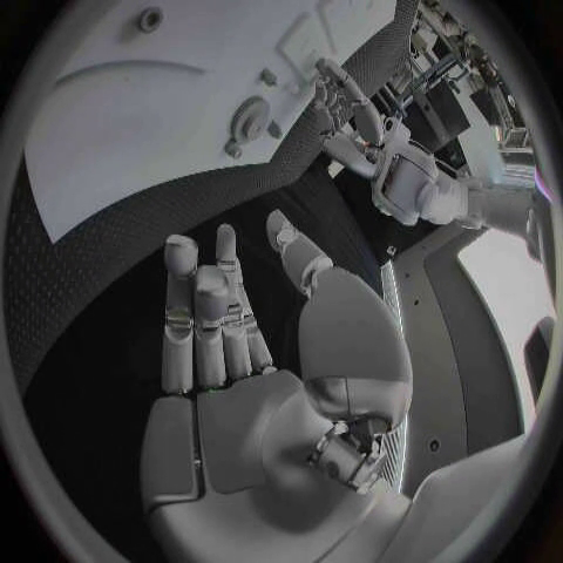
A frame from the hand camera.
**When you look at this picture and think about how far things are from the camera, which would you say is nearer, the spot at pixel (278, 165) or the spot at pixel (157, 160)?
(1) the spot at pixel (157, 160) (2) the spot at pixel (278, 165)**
1

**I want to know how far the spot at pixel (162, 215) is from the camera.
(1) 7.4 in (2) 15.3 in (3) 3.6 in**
1

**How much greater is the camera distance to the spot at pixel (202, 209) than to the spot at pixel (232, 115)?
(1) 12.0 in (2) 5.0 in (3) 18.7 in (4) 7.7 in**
2

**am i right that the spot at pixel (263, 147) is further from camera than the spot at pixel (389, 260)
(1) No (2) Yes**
1

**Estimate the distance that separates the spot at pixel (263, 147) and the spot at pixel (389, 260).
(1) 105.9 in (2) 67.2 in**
1

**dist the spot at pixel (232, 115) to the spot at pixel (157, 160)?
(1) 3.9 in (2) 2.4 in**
1

